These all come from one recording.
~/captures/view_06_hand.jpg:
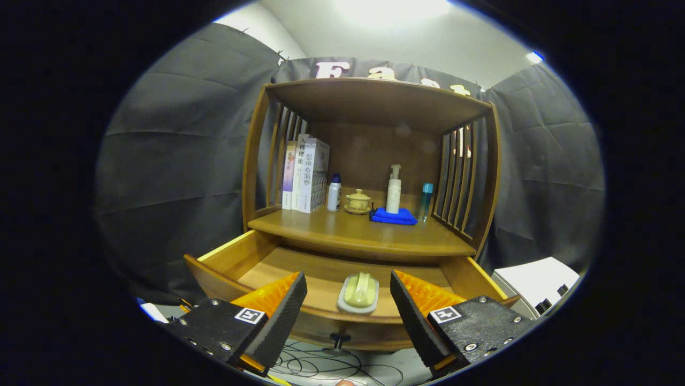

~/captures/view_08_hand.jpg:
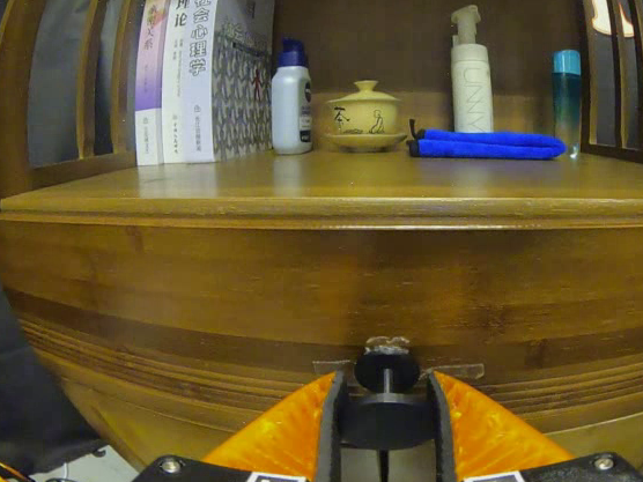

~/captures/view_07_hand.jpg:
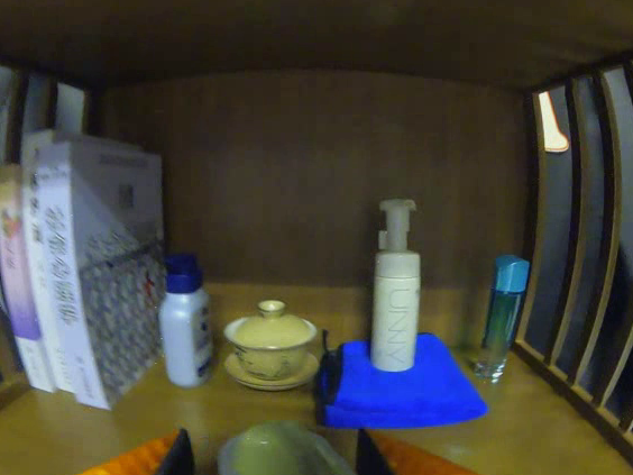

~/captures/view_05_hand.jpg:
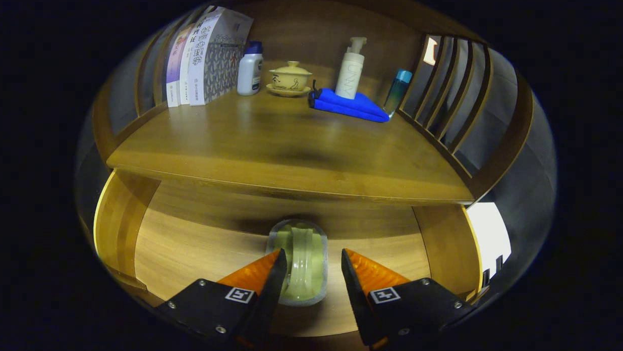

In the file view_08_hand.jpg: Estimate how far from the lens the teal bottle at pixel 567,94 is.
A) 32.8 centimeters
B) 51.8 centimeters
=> A
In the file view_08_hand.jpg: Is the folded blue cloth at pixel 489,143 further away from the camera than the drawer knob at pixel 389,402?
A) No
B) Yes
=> B
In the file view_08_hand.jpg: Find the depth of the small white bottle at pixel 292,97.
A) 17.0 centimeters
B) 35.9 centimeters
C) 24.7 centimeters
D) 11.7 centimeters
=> B
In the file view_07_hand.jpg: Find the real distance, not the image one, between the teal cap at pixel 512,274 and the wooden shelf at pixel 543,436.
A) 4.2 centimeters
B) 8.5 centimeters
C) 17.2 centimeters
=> C
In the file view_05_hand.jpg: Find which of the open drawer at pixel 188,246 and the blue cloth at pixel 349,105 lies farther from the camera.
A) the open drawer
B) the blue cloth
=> B
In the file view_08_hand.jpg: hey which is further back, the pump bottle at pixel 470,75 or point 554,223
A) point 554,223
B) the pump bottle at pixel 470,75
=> B
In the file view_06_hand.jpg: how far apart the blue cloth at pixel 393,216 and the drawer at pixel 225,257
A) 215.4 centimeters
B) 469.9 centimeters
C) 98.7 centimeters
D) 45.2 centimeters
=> D
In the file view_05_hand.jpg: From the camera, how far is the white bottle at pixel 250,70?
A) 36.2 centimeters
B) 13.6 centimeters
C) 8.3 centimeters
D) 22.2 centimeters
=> D
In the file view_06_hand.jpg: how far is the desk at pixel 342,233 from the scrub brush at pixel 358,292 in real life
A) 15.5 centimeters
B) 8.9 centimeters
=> A
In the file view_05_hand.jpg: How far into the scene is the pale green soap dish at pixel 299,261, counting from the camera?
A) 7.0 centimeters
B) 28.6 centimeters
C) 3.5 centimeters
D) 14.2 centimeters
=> D
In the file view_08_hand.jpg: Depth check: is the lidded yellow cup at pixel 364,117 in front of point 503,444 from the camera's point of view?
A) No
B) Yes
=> A
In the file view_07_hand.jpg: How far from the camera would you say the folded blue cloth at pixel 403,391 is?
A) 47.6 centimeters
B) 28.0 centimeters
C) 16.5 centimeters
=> B
